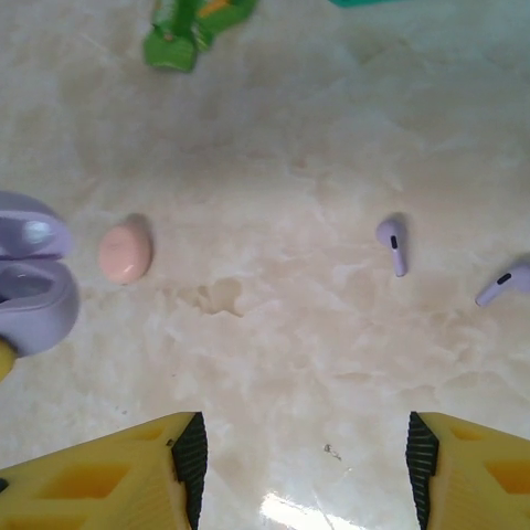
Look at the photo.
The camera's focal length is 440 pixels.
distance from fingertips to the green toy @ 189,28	366 mm
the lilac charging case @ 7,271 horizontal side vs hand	left
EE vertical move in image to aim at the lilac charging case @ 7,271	up
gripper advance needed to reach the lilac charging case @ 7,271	49 mm
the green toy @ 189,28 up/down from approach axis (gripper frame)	97 mm up
